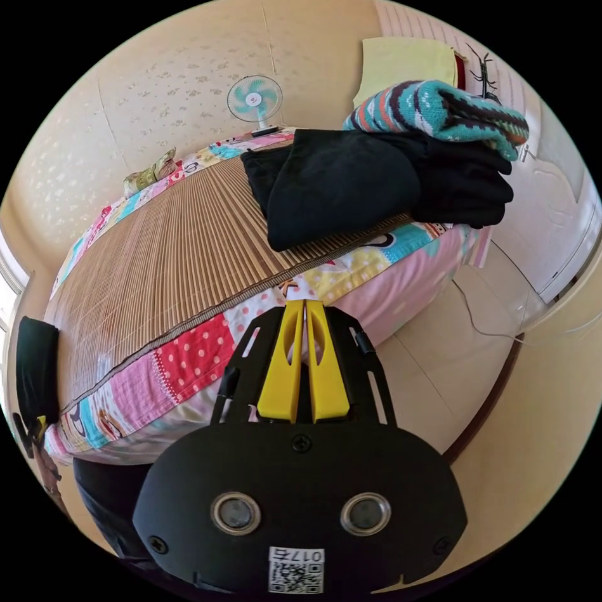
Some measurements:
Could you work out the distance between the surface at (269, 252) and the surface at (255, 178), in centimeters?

14.3 cm or so.

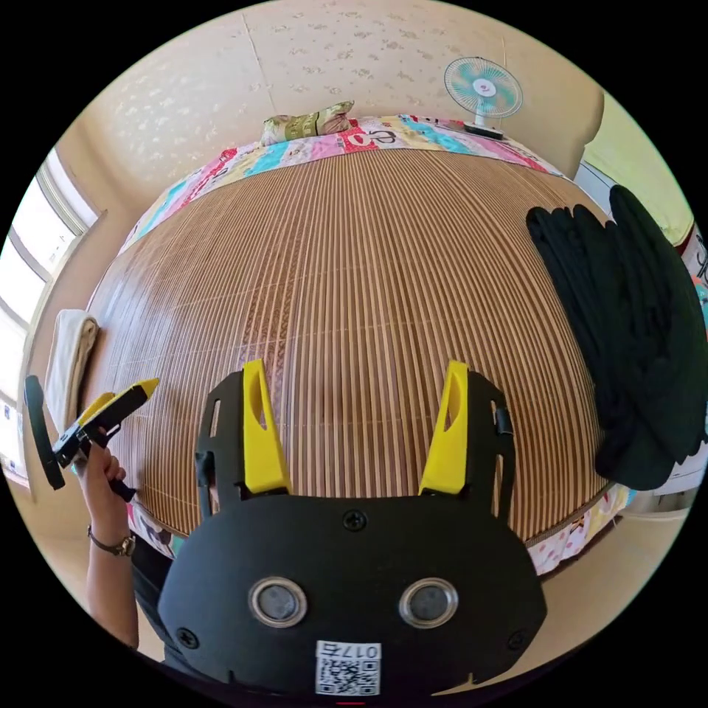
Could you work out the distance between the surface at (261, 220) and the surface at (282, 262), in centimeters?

16.1 cm or so.

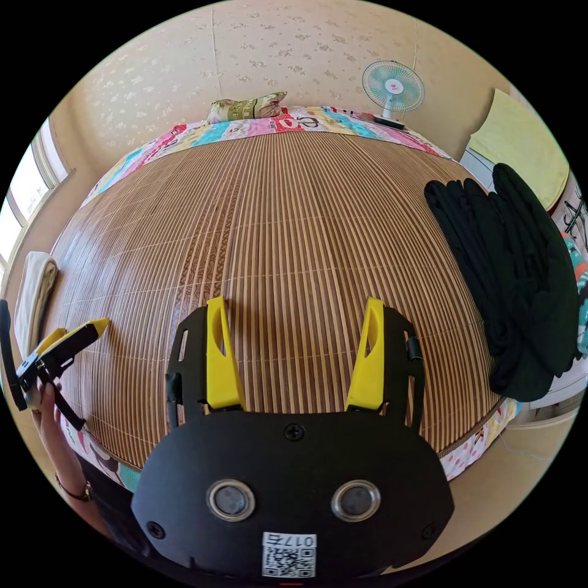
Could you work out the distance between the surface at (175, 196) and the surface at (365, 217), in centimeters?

37.8 cm or so.

